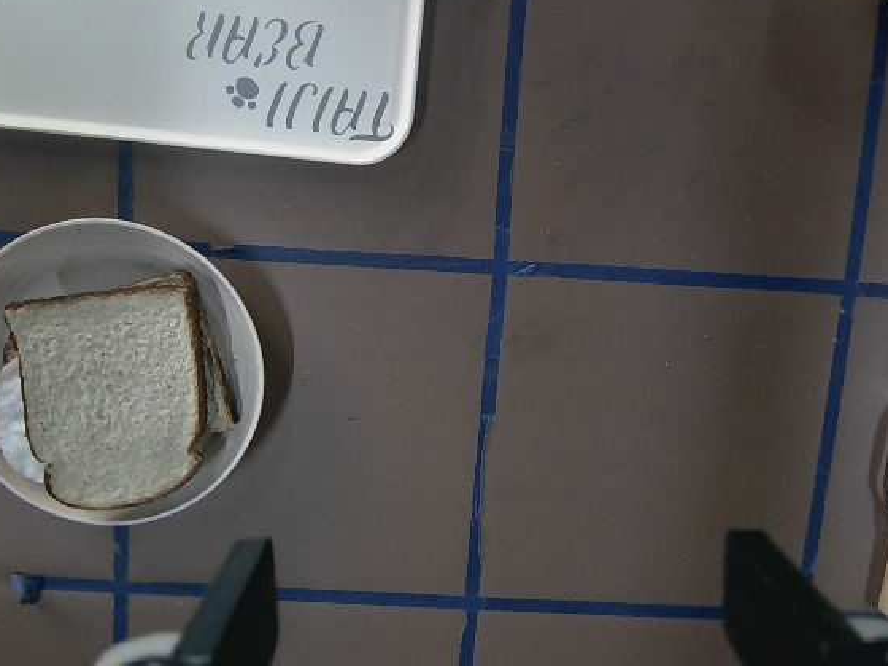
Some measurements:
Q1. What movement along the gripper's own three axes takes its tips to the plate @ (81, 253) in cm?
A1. 24.0 to the left, 4.3 up and 31.4 forward

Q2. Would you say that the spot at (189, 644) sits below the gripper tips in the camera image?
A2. yes

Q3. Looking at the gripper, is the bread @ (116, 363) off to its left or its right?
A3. left

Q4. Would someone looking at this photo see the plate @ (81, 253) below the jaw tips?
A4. no

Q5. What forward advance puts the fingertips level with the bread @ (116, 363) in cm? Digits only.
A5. 29.9

